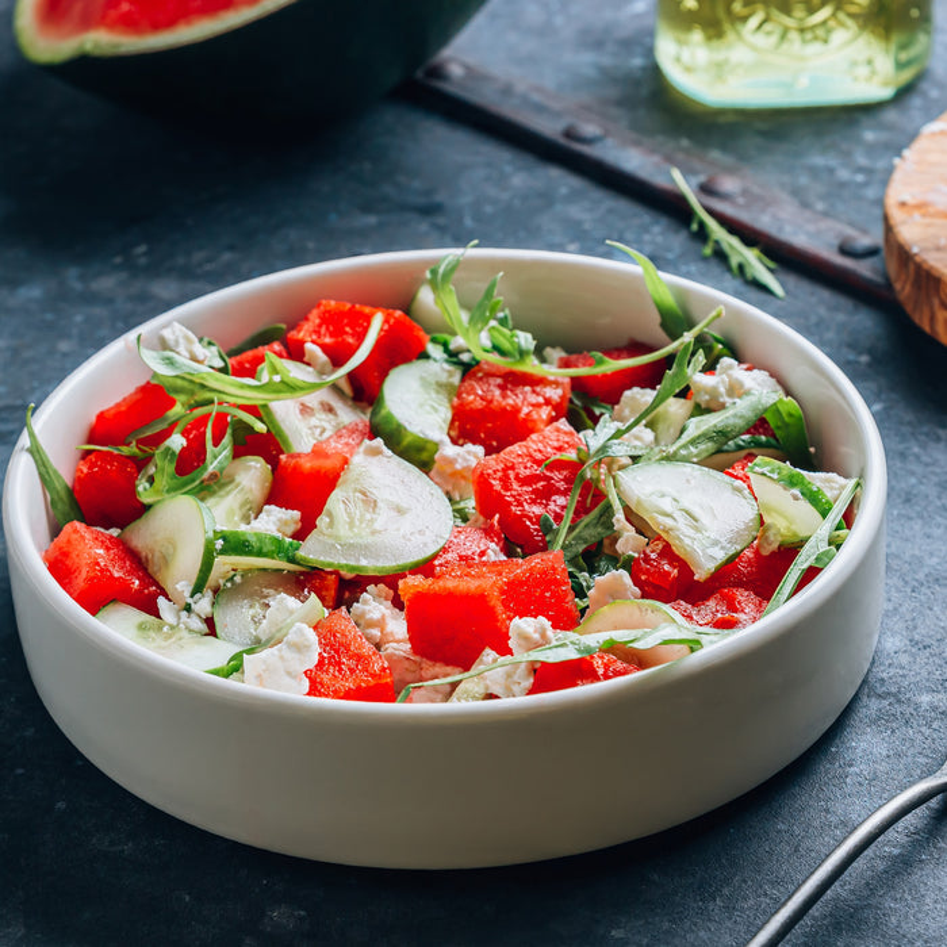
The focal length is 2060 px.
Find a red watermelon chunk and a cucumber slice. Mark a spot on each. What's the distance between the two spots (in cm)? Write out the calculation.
Red watermelon chunk: pixel (484, 605), depth ≈ 44.7 cm
Cucumber slice: pixel (379, 517), depth ≈ 48.2 cm
Offset across the image ≈ 3.1 cm
Depth offset = 48.2 - 44.7 = 3.5 cm
Total distance = √(offset across the image² + depth offset²) = √(3.1² + 3.5²) = 4.7 cm
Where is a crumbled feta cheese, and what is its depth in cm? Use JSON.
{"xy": [729, 383], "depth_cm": 51.5}
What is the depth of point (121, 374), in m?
0.534
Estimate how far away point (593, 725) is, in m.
0.414
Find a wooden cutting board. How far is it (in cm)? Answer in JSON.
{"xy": [920, 229], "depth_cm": 60.4}
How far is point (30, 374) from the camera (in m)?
0.623
